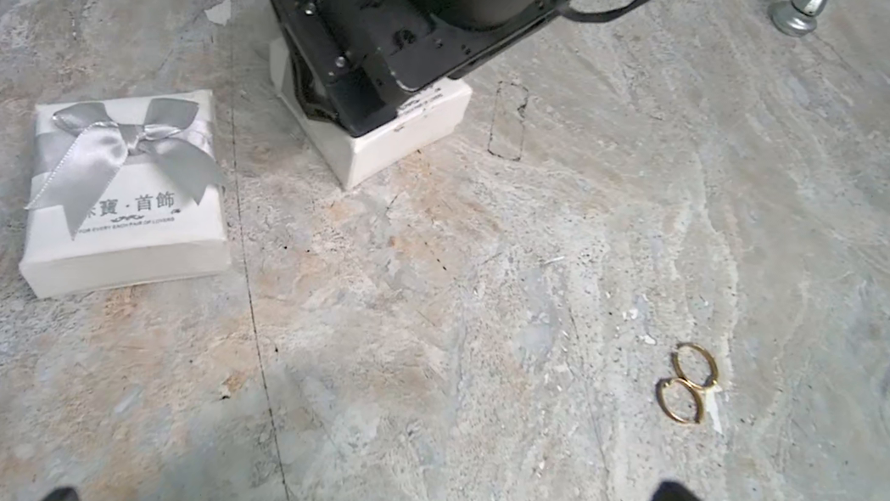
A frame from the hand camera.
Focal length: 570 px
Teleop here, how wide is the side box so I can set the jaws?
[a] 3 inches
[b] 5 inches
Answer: [a] 3 inches
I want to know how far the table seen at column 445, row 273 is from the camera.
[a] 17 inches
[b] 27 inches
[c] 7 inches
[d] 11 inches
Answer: [d] 11 inches
